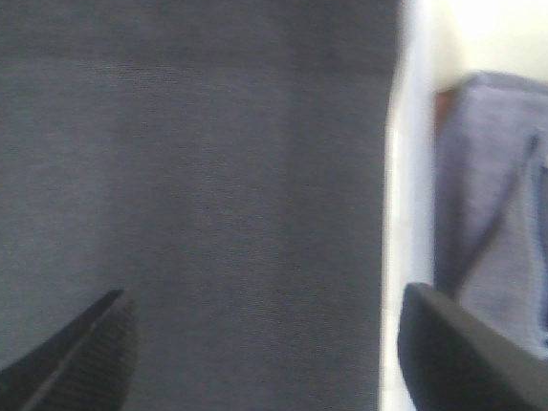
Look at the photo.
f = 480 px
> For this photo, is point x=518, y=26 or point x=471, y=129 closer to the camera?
Point x=518, y=26.
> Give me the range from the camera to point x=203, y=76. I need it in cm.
45 cm.
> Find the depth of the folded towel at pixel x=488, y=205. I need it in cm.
40 cm.
